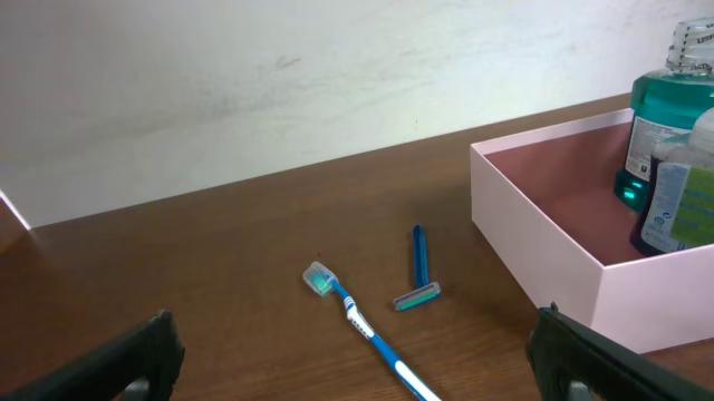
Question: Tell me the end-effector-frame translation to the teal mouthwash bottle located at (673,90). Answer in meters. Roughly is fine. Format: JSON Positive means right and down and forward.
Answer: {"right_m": 0.26, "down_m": -0.02, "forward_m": 0.23}

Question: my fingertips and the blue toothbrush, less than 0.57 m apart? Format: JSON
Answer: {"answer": true}

